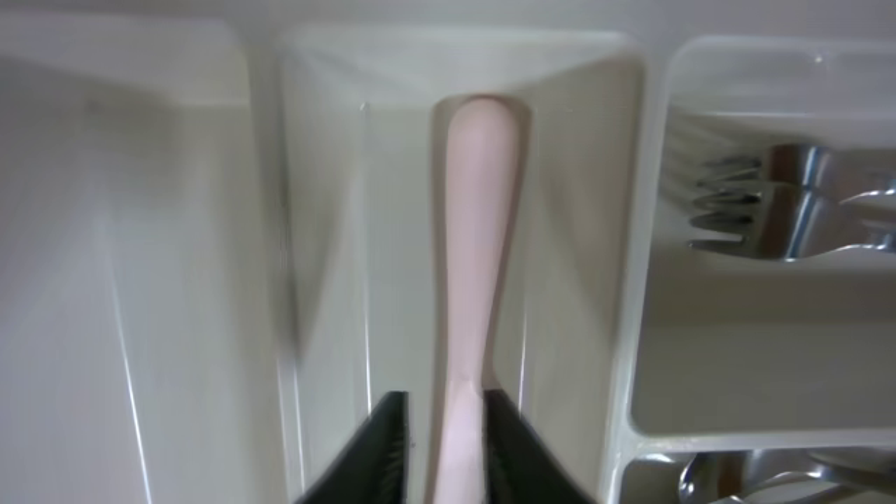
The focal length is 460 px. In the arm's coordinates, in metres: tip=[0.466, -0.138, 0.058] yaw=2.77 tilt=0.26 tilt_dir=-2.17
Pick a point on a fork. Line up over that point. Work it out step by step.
Fork: pixel (791, 224)
Spot straight below the gripper: (436, 318)
Error right in the picture ≈ 0.114 m
Error up in the picture ≈ 0.033 m
Picture right, in the arm's axes = (cos(yaw), sin(yaw)) = (cos(2.77), sin(2.77)) = (-0.932, 0.363)
Picture up, in the arm's axes = (-sin(yaw), cos(yaw)) = (-0.363, -0.932)
Move = error right × picture right + error up × picture up = 0.114 × (-0.932, 0.363) + 0.033 × (-0.363, -0.932) = (-0.118, 0.011) m
Target = tip + move = (0.466, -0.138) + (-0.118, 0.011) = (0.348, -0.127) m
Distance to move = √((-0.118)² + 0.011²) = 0.119 m
Lined up before the move (within 0.02 m)? 0.119 ≥ 0.02, so no
